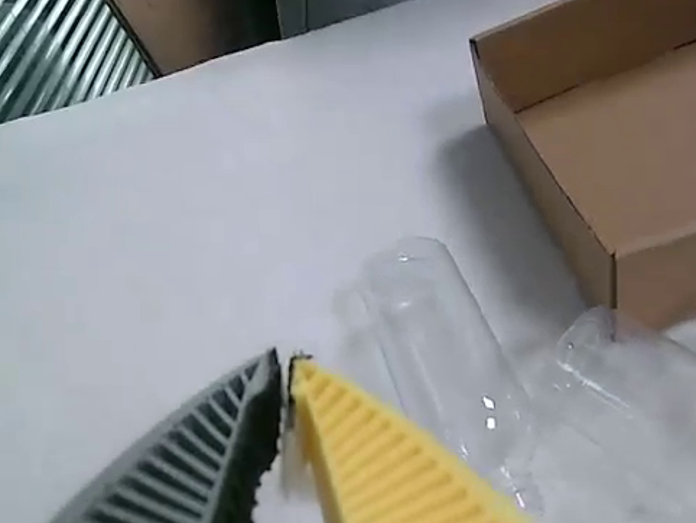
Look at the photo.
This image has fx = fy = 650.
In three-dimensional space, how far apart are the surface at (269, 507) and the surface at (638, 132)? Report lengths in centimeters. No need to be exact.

In the real scene, the surface at (269, 507) and the surface at (638, 132) are separated by 24 centimeters, point to point.

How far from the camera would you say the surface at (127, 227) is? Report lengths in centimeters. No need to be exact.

By my estimate, the surface at (127, 227) is 39 centimeters from the camera.

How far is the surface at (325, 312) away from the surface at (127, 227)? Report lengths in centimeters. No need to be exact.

The direct distance between the surface at (325, 312) and the surface at (127, 227) works out to 16 centimeters.

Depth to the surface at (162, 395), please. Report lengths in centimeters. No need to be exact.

The picture puts the surface at (162, 395) at a depth of 30 centimeters.

